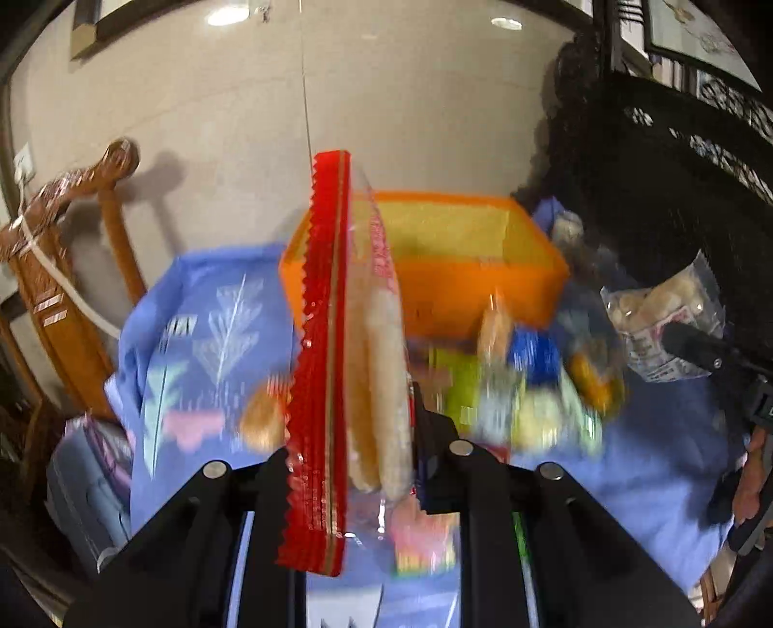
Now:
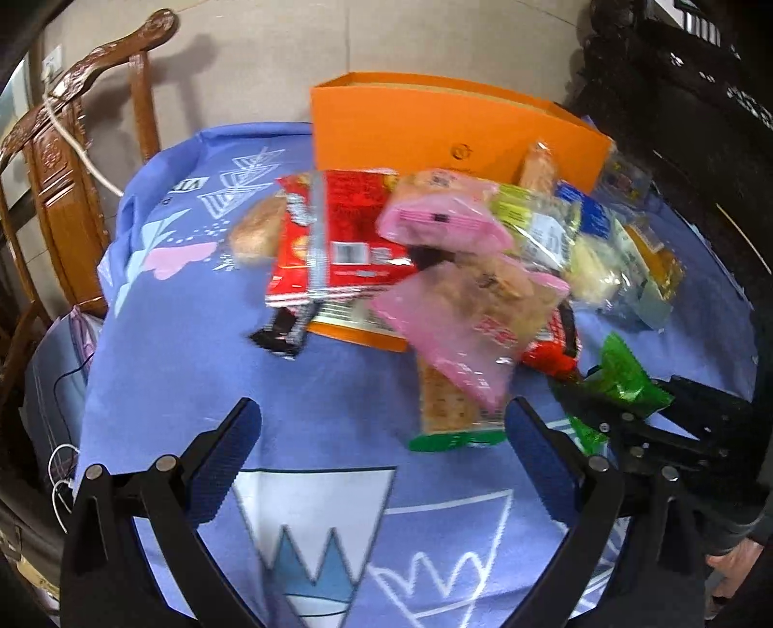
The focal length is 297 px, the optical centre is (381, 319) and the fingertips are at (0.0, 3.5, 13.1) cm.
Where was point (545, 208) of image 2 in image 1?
[493, 386]
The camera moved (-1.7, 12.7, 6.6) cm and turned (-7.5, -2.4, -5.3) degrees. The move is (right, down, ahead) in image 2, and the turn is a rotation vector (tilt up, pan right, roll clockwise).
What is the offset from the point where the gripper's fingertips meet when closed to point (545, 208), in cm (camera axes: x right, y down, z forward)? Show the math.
Same point in image 1: (493, 386)
Lens distortion: too large to triangulate
Depth by eye ≈ 19.5 cm
Right of the camera ≈ 12.8 cm
Down from the camera ≈ -8.6 cm
Offset = (right, down, depth) − fingertips = (12.8, -8.6, 19.5) − (0.0, 3.5, 13.1) = (12.8, -12.1, 6.4) cm
Between the fingers? no
